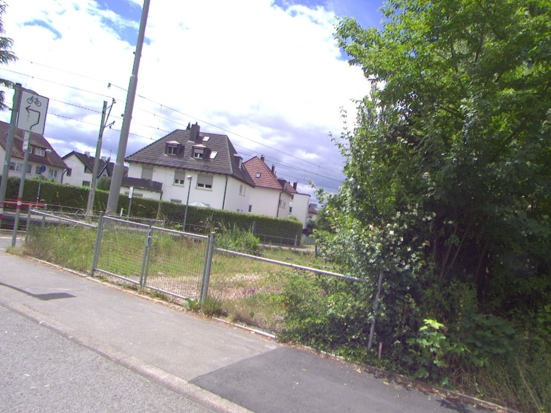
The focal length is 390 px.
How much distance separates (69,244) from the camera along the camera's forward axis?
28.7ft

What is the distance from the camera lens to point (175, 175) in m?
42.1

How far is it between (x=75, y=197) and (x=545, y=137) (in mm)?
27376

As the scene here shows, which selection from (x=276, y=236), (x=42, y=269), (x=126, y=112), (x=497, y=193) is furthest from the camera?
(x=276, y=236)

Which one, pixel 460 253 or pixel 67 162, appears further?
pixel 67 162

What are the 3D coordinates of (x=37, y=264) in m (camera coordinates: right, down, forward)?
(-4.92, 1.16, 8.26)

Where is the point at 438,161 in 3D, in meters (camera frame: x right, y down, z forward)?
(1.81, -0.48, 4.17)

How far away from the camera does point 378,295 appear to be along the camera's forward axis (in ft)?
14.4

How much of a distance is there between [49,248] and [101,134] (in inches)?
632

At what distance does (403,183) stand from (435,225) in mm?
619

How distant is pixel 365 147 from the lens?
4.78 m

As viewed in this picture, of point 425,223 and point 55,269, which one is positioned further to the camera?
point 55,269

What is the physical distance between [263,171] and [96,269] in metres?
50.1

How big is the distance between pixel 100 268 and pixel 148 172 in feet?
119

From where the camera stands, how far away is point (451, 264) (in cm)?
496

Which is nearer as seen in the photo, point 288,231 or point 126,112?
point 126,112

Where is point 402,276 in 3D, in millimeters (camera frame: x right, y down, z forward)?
(1568, 831, 4604)

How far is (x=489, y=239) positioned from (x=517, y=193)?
74 centimetres

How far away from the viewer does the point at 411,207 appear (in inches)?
177

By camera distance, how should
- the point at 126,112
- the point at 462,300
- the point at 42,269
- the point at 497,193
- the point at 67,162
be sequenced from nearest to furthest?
1. the point at 497,193
2. the point at 462,300
3. the point at 42,269
4. the point at 126,112
5. the point at 67,162

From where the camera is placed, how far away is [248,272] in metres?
10.9

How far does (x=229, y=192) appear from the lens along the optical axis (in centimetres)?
4125

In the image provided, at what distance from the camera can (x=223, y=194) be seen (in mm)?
40988
